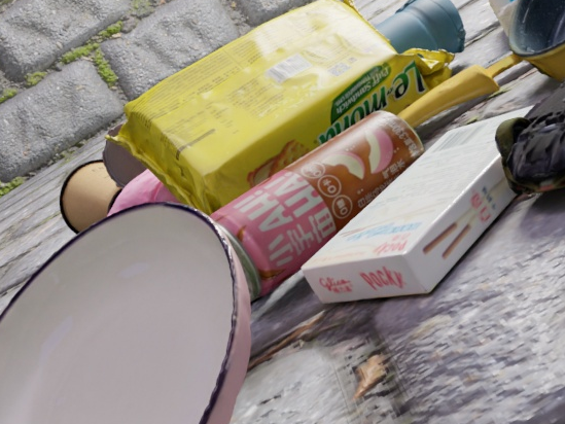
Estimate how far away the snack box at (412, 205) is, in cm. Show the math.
Opposite edges: (320, 302), (528, 107)
True size ~ 16.0 cm
Apparent size = sqrt((528 - 320)**2 + (302 - 107)**2) = 285 px
Focal length ~ 940 px
Depth = focal length * true size / apparent size = 940 * 16.0 / 285 = 52.8 cm
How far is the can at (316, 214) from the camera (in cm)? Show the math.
Opposite edges: (238, 255), (420, 138)
True size ~ 13.4 cm
Apparent size = sqrt((420 - 238)**2 + (255 - 138)**2) = 216 px
Depth = focal length * true size / apparent size = 940 * 13.4 / 216 = 58.3 cm
